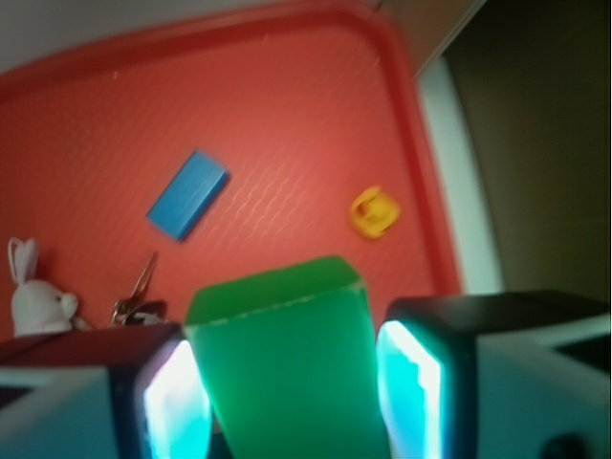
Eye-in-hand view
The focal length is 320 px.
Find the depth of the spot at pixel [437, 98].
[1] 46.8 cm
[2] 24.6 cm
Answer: 2
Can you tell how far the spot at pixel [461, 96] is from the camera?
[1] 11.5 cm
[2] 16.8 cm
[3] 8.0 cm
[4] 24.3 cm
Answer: 4
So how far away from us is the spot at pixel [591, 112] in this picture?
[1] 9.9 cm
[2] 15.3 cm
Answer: 2
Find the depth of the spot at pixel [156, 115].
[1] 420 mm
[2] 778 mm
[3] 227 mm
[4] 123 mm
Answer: 3
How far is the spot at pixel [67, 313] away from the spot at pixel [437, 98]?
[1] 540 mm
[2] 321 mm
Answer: 2
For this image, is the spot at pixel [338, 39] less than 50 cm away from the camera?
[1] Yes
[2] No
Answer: 1
